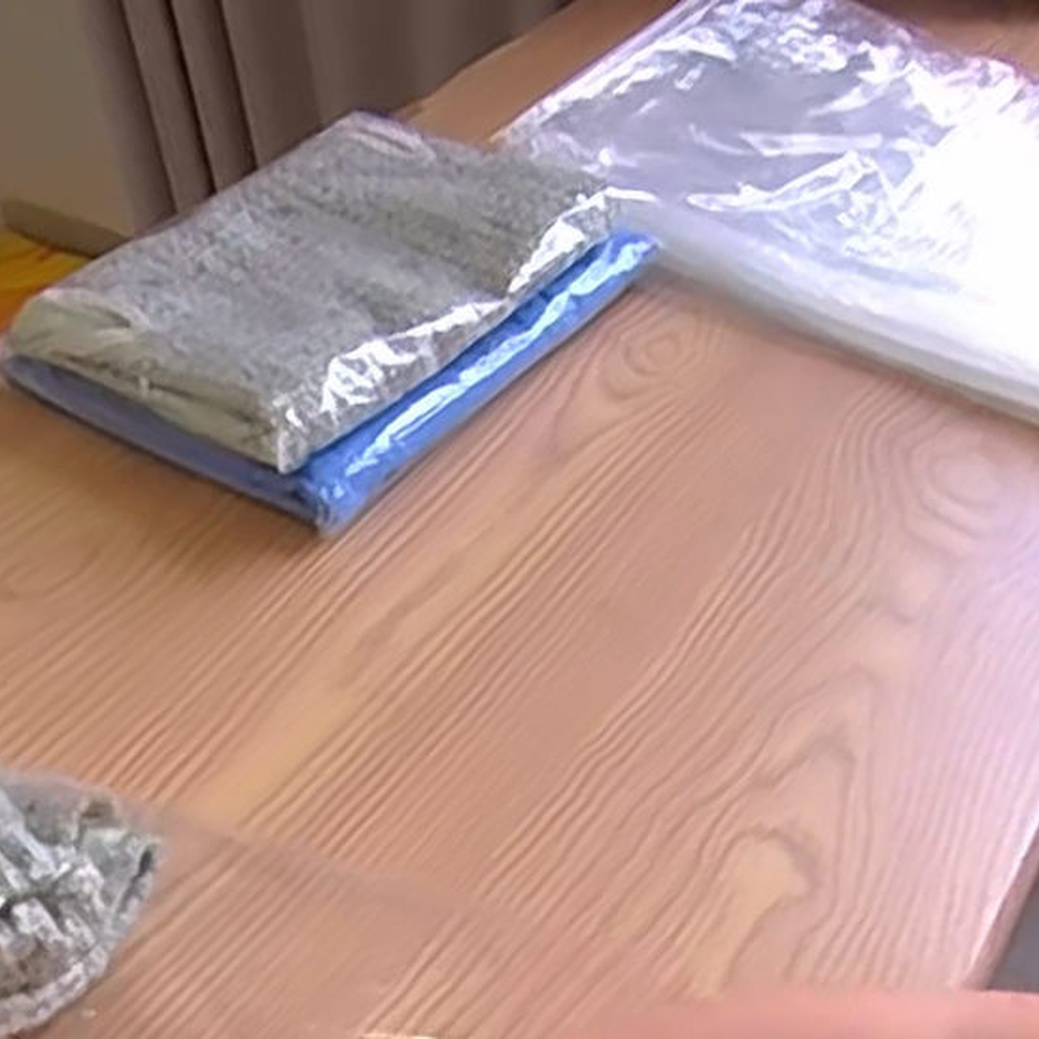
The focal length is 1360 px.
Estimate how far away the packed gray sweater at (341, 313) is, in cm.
71.0
